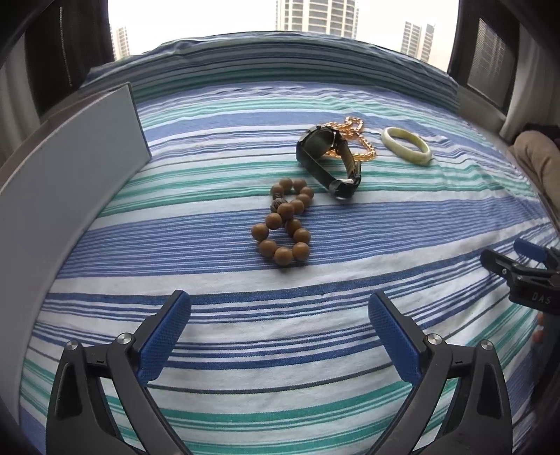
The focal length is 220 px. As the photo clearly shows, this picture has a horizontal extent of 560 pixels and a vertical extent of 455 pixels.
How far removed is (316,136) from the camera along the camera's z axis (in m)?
0.185

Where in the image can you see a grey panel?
(70, 182)

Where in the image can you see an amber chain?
(357, 140)

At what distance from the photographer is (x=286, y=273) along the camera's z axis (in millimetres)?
135

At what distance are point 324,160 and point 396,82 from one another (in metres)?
0.503

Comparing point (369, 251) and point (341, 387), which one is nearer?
point (341, 387)

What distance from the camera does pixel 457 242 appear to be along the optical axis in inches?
5.92

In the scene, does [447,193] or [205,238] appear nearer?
[205,238]

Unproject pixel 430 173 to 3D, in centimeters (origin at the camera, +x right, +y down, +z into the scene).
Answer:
(19.0, -7.2, 21.4)

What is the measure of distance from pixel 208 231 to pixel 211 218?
0.012 metres

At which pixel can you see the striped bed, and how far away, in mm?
(210,266), 136 mm

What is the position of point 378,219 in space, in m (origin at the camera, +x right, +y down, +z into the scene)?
(0.082, -0.010, 0.164)

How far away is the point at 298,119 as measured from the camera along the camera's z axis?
0.896ft

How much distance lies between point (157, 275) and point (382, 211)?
183 mm

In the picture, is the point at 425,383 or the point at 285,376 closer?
the point at 425,383

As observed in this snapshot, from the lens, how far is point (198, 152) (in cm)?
21.9

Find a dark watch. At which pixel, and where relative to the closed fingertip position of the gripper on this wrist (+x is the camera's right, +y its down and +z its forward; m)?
(327,159), offset (0.052, -0.109, 0.082)

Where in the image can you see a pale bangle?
[406,145]

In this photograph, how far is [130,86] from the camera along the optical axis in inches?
5.59

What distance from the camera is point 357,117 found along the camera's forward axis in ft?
0.958

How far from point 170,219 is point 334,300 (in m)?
0.137

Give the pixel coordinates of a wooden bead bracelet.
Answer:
(285, 224)

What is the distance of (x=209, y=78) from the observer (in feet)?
1.313
